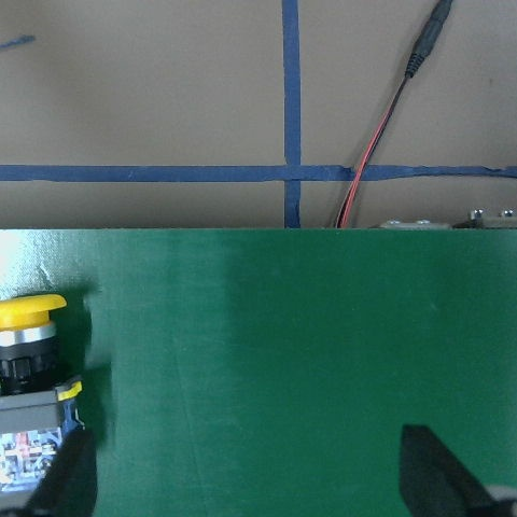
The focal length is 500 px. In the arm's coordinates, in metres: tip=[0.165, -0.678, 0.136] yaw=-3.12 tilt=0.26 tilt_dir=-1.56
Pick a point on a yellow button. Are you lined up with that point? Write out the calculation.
Yellow button: at (27, 311)
Where the gripper would land: (235, 409)
Gap right in the picture ≈ -0.090 m
Gap up in the picture ≈ 0.045 m
Picture right, in the arm's axes = (cos(yaw), sin(yaw)) = (cos(-3.12), sin(-3.12)) = (-1.000, -0.022)
Picture up, in the arm's axes = (-sin(yaw), cos(yaw)) = (0.022, -1.000)
Move = gap right × picture right + gap up × picture up = -0.090 × (-1.000, -0.022) + 0.045 × (0.022, -1.000) = (0.091, -0.043) m
New position = tip + move = (0.165, -0.678) + (0.091, -0.043) = (0.256, -0.721) m
Length of the move = √(0.091² + (-0.043)²) = 0.101 m
Lined up (within 0.02 m)? 0.101 ≥ 0.02, so no
